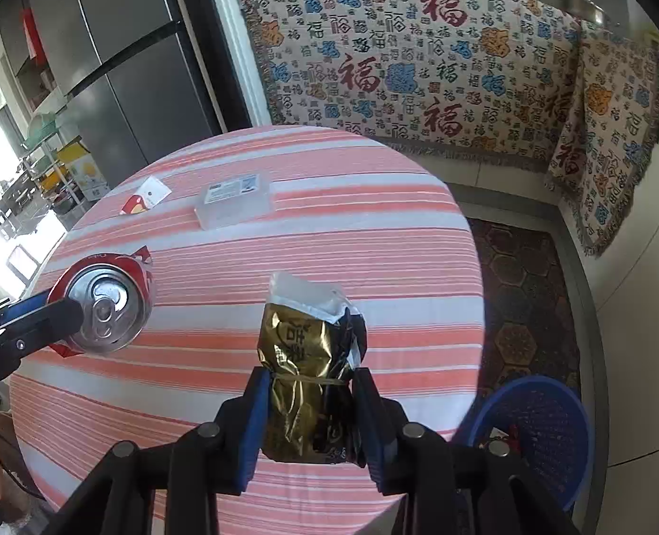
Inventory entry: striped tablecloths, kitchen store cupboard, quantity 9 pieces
Input: Can you tell me which is farther away, the gold packet near (306, 387) or the spot at (248, 212)?
Output: The spot at (248, 212)
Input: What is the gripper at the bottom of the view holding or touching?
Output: A shiny gold and black packet
Input: Please report the distance between the lens and the spot at (253, 306).
Output: 242mm
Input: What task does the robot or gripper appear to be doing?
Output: Clearing items off a table
Input: Give me the depth of the spot at (169, 181).
Output: 425mm
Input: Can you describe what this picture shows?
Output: A round table with a red-and-white striped cloth holds a crushed can, a clear plastic box and a shiny packet, with black gripper arms reaching in and a blue basket on the floor nearby.
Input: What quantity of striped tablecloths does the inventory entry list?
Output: 9 pieces
